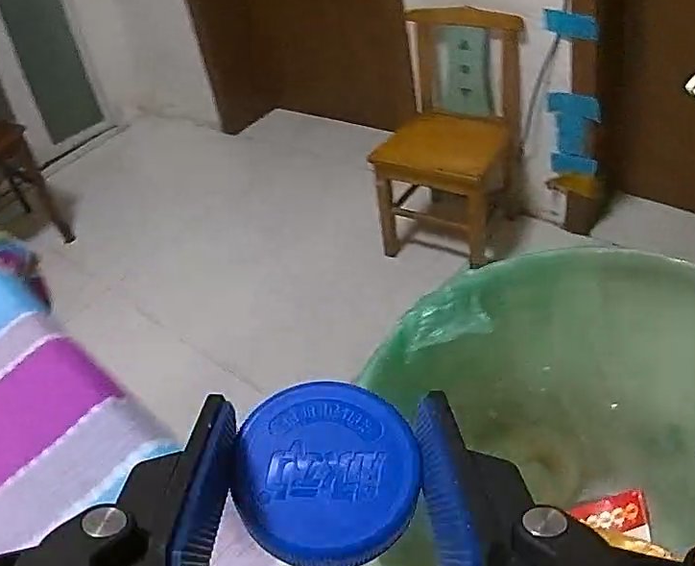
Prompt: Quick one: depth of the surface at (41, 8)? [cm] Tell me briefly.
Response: The distance between the lens and the surface at (41, 8) is 194.4 cm.

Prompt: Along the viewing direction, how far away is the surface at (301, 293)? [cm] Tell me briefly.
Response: The surface at (301, 293) sits 139.0 cm from the camera.

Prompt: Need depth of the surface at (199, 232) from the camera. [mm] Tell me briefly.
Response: From where the picture was taken, the surface at (199, 232) is about 1663 mm away.

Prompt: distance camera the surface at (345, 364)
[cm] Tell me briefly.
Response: In this image, the depth of the surface at (345, 364) is roughly 121.0 cm.

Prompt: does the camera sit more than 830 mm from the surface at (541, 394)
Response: nope

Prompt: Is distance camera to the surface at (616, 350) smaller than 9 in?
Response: nope

